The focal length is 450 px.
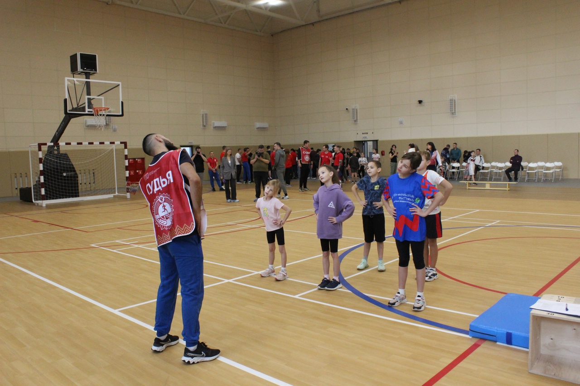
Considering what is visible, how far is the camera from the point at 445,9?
70.0 ft

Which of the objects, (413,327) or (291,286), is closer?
(413,327)

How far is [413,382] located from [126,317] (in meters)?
3.01

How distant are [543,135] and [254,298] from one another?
60.8 feet

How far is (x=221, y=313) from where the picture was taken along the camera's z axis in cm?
480

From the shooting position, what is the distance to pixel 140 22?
72.5 ft

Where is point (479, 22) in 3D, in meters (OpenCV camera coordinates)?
(8.60, -7.72, 20.50)

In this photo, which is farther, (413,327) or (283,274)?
(283,274)

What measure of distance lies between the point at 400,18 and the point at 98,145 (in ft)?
51.8

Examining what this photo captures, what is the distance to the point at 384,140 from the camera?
24.1 metres

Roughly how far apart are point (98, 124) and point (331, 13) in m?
13.5

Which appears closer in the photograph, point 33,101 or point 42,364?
point 42,364

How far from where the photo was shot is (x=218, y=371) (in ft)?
11.5

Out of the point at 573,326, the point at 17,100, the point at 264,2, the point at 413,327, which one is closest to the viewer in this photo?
the point at 573,326

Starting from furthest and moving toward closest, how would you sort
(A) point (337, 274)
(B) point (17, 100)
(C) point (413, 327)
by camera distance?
(B) point (17, 100)
(A) point (337, 274)
(C) point (413, 327)

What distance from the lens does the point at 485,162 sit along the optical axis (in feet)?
69.2

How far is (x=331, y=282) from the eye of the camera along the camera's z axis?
18.1 feet

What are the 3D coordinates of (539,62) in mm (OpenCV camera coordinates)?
(10637, -5574, 19250)

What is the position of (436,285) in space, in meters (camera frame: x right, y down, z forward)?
(1.78, 1.13, 5.50)

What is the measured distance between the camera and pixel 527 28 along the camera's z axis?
765 inches

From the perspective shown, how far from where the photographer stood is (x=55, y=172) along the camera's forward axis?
16.2 metres

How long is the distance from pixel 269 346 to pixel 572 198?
12.7m

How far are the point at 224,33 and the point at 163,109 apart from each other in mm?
6008
